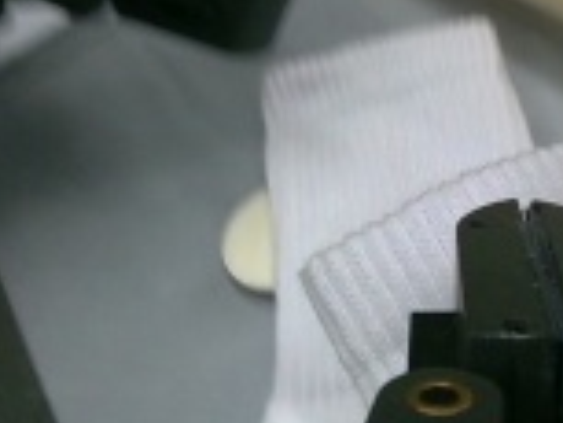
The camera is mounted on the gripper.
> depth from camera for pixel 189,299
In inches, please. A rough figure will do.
9in.
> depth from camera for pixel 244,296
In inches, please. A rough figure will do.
8in.
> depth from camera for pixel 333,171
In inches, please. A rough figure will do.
8in.
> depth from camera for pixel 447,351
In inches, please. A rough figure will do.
3in.
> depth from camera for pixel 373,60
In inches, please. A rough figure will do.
9in.
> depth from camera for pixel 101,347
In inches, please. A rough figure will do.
9in.
